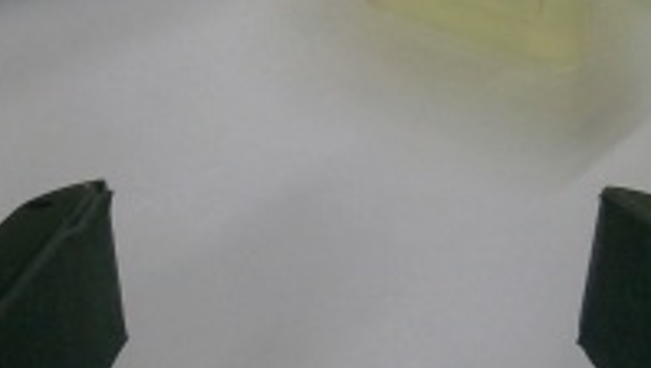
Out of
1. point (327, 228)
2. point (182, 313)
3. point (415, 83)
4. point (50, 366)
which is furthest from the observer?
point (415, 83)

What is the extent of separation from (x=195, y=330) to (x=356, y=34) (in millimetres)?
109

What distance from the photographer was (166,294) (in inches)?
6.49

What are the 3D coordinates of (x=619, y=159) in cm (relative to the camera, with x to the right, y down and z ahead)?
(9.4, -0.7, 23.1)

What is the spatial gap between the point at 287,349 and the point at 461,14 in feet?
0.440

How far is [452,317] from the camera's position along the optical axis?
0.184 m

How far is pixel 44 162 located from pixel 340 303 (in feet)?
0.264

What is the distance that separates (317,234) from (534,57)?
107mm

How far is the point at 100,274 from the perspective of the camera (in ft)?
0.319

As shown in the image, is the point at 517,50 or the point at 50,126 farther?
the point at 517,50

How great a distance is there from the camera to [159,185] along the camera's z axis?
0.587 ft

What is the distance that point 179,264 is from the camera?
0.557 feet

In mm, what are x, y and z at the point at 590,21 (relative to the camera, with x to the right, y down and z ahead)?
(93, -57, 261)

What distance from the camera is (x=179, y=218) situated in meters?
0.176

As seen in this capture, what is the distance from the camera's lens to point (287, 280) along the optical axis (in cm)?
17.6

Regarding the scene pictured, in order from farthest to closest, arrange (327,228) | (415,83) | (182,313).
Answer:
1. (415,83)
2. (327,228)
3. (182,313)

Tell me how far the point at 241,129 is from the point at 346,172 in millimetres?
31

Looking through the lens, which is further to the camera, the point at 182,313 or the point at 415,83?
the point at 415,83

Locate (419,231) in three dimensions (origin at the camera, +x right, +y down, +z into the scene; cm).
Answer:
(2.5, 1.3, 19.5)

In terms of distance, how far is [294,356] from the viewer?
0.545 feet

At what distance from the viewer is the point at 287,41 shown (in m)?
0.216

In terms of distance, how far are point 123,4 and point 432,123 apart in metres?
0.095

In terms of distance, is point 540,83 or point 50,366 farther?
point 540,83
